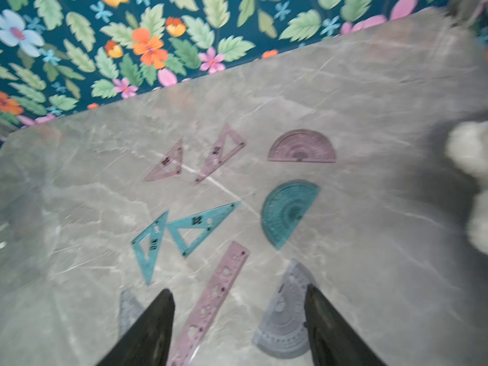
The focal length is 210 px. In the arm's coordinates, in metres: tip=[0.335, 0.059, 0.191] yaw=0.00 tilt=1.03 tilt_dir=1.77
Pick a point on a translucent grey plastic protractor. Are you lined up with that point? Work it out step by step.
Translucent grey plastic protractor: pixel (284, 325)
Where the gripper would land, going straight down: (282, 308)
Offset right in the image ≈ 0.000 m
Offset up in the image ≈ -0.015 m
Image right, in the arm's axes = (cos(yaw), sin(yaw)) = (cos(0.00), sin(0.00)) = (1.000, 0.000)
Image up, in the arm's axes = (-sin(yaw), cos(yaw)) = (0.000, 1.000)
Move = offset right × image right + offset up × image up = 0.000 × (1.000, 0.000) + (-0.015) × (0.000, 1.000) = (0.000, -0.015) m
Target = tip + move = (0.335, 0.059) + (0.000, -0.015) = (0.335, 0.044) m
Length of the move = √(0.000² + (-0.015)²) = 0.015 m
Lined up (within 0.02 m)? 0.015 < 0.02, so yes
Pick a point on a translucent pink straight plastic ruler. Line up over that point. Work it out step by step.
Translucent pink straight plastic ruler: pixel (209, 306)
Where the gripper would land, going straight down: (282, 308)
Offset right in the image ≈ -0.091 m
Offset up in the image ≈ 0.002 m
Image right, in the arm's axes = (cos(yaw), sin(yaw)) = (cos(0.00), sin(0.00)) = (1.000, 0.000)
Image up, in the arm's axes = (-sin(yaw), cos(yaw)) = (0.000, 1.000)
Move = offset right × image right + offset up × image up = -0.091 × (1.000, 0.000) + 0.002 × (0.000, 1.000) = (-0.091, 0.002) m
Target = tip + move = (0.335, 0.059) + (-0.091, 0.002) = (0.244, 0.061) m
Length of the move = √((-0.091)² + 0.002²) = 0.091 m
Lined up already (within 0.02 m)? 0.091 ≥ 0.02, so no
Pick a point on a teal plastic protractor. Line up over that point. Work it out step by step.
Teal plastic protractor: pixel (287, 209)
Where the gripper would land, going straight down: (282, 308)
Offset right in the image ≈ 0.020 m
Offset up in the image ≈ 0.112 m
Image right, in the arm's axes = (cos(yaw), sin(yaw)) = (cos(0.00), sin(0.00)) = (1.000, 0.000)
Image up, in the arm's axes = (-sin(yaw), cos(yaw)) = (0.000, 1.000)
Move = offset right × image right + offset up × image up = 0.020 × (1.000, 0.000) + 0.112 × (0.000, 1.000) = (0.020, 0.112) m
Target = tip + move = (0.335, 0.059) + (0.020, 0.112) = (0.355, 0.171) m
Length of the move = √(0.020² + 0.112²) = 0.114 m
Lined up already (within 0.02 m)? 0.114 ≥ 0.02, so no
